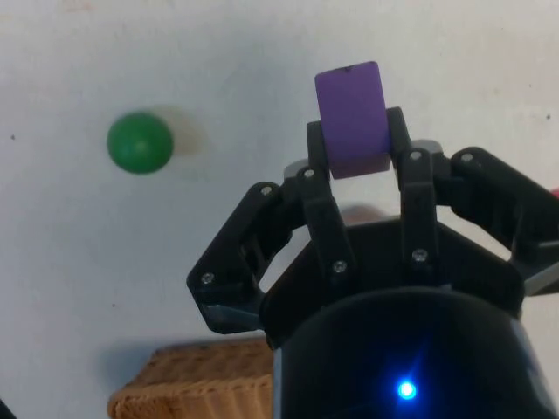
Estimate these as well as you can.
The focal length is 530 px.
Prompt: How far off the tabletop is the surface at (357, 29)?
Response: ~0.0 centimetres

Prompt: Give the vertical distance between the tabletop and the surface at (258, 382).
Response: ~6.4 centimetres

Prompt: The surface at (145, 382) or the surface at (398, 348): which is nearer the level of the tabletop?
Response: The surface at (145, 382)

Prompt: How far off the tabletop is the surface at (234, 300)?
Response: ~23.6 centimetres

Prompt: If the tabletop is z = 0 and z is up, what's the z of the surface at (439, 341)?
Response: ~27.4 centimetres

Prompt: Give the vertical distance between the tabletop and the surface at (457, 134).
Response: ~0.0 centimetres

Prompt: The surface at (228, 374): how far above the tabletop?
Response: ~5.1 centimetres

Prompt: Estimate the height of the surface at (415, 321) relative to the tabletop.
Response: ~26.8 centimetres

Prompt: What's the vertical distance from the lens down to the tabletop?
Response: ~34.2 centimetres

